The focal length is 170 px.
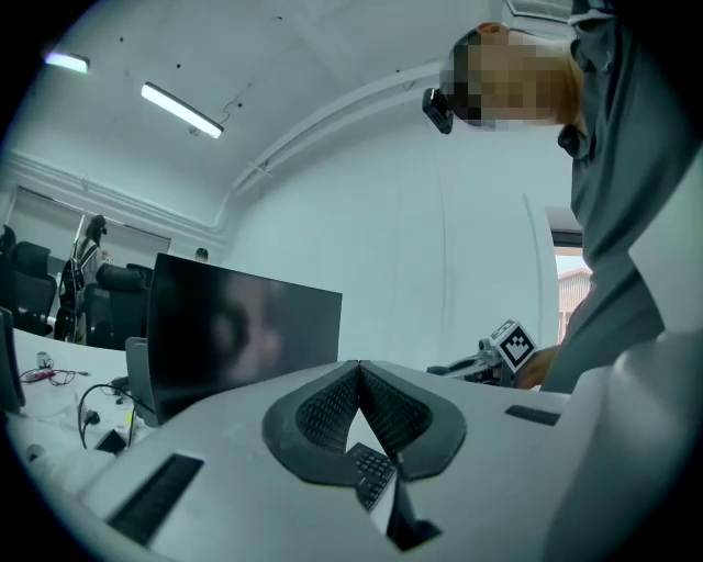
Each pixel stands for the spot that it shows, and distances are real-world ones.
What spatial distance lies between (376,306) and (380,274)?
20.2cm

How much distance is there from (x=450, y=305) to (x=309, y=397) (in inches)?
35.19

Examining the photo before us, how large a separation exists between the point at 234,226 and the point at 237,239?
39.9cm

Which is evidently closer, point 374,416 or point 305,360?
point 374,416

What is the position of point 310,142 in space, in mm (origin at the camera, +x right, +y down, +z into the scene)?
(-481, -1549, 1511)

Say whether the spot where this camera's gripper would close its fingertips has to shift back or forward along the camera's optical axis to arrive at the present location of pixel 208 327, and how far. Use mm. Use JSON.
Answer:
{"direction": "forward", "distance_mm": 172}

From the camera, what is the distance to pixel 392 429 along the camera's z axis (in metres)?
0.069

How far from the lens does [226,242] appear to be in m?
2.562

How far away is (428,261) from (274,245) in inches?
65.12

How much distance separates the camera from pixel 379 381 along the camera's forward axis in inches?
3.27

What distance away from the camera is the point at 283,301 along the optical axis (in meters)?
0.460

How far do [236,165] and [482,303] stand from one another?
358.9 cm

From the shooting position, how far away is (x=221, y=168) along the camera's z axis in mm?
2041

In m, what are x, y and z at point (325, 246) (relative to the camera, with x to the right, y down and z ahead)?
(-0.228, -0.278, 1.344)

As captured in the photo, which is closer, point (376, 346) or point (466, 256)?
point (466, 256)

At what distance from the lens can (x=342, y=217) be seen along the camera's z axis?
1.321 meters

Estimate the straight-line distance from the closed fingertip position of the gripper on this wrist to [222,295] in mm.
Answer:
364

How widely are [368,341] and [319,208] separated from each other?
4.202ft

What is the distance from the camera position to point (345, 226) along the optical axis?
1.279m

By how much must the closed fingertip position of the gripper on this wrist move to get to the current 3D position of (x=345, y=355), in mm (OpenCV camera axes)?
(-59, 443, 922)

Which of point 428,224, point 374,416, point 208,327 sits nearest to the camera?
point 374,416

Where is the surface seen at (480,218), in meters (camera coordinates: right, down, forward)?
(0.723, -0.347, 0.775)

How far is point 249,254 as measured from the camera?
210.0 centimetres

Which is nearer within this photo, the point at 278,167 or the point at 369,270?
the point at 369,270

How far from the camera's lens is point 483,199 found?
0.777 meters

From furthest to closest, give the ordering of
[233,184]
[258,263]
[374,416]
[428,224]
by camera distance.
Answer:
[233,184], [258,263], [428,224], [374,416]

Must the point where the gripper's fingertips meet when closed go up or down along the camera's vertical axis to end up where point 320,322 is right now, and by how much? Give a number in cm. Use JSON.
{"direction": "down", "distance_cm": 10.2}
